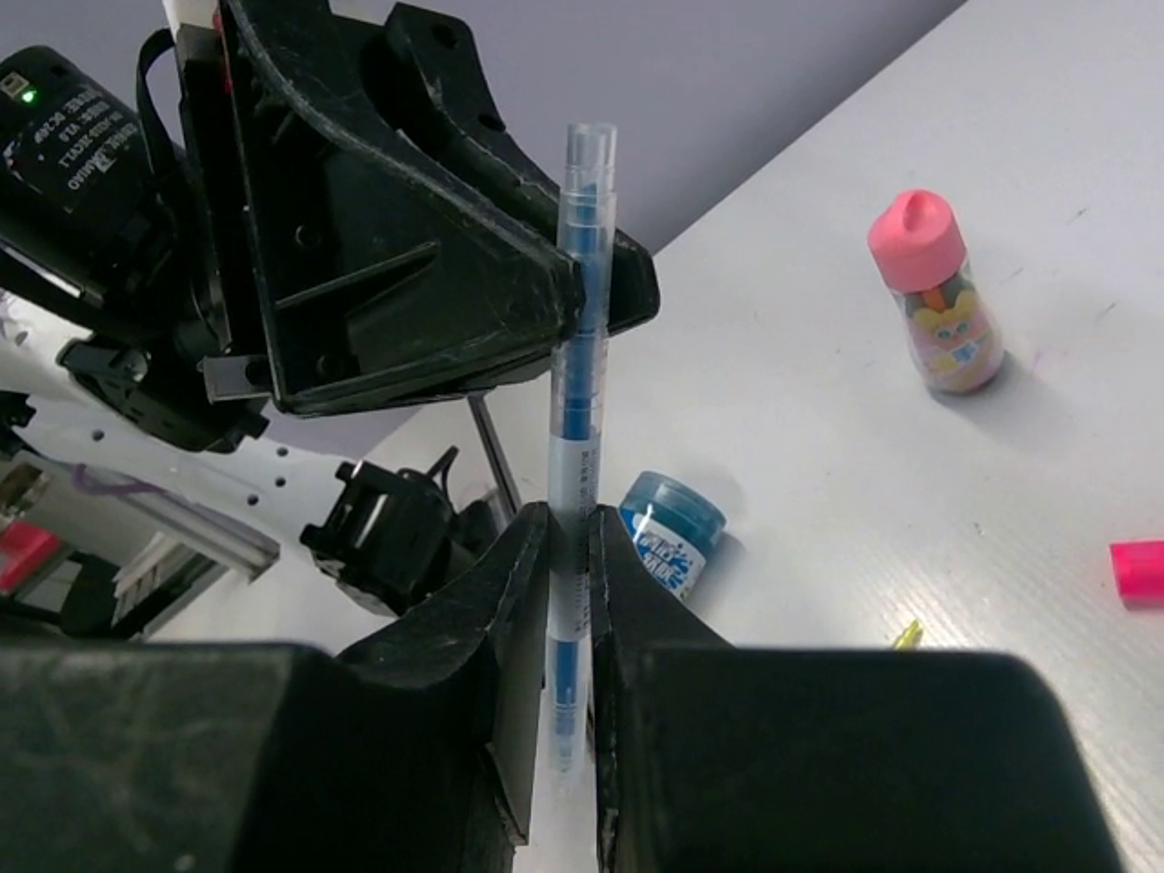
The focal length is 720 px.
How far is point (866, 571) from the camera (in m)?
0.394
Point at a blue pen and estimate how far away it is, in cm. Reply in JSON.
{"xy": [588, 190], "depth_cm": 11.6}
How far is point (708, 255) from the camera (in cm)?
65.8
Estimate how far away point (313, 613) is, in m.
0.677
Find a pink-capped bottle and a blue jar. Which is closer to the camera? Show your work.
Pink-capped bottle: pixel (915, 240), depth ≈ 34.8 cm
Blue jar: pixel (673, 522), depth ≈ 42.4 cm
Comparison: 34.8 < 42.4
Answer: pink-capped bottle
